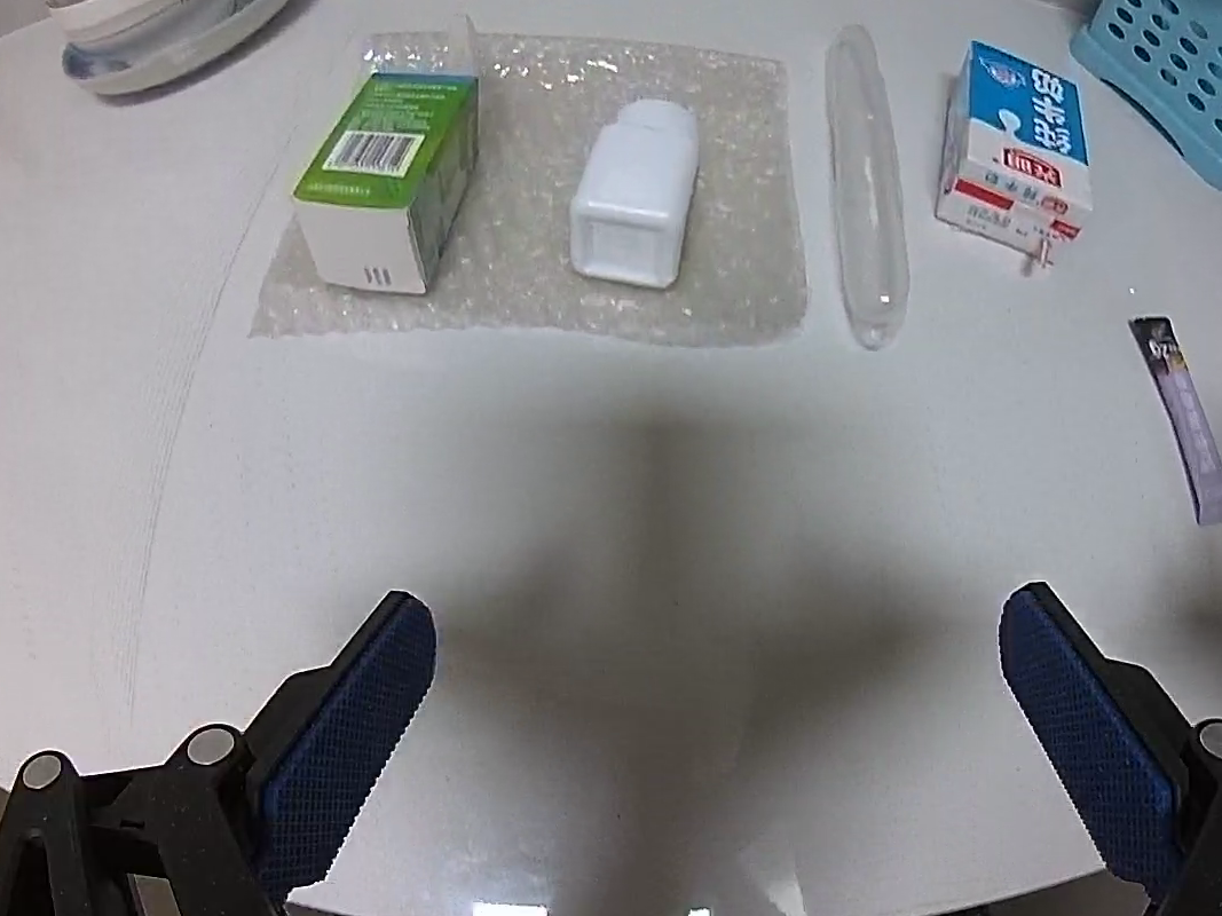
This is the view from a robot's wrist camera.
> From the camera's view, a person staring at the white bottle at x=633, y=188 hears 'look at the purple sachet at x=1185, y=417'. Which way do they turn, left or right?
right
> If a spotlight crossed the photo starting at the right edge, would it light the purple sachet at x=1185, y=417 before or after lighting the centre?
before
